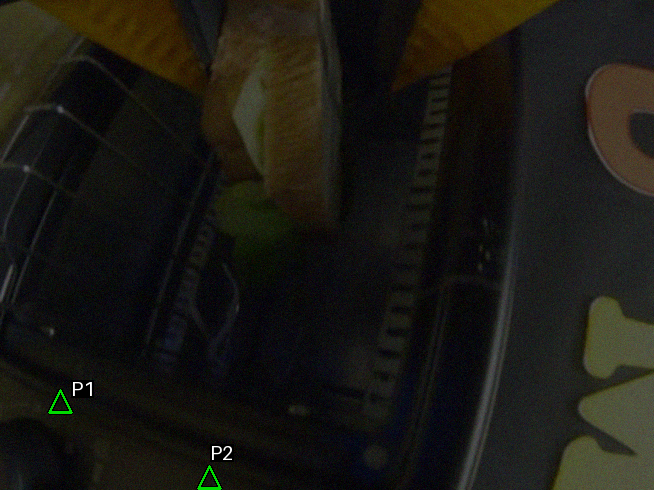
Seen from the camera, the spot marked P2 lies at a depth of 8.3 cm.
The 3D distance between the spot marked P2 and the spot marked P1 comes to 5.0 cm.
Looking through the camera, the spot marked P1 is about 10.1 cm away.
